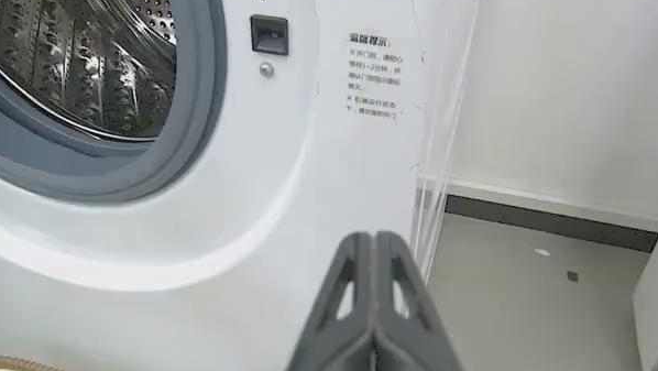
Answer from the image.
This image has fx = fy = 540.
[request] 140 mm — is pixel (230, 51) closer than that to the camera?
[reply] no
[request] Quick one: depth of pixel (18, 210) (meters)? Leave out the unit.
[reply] 0.51
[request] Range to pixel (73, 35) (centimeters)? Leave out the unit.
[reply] 64
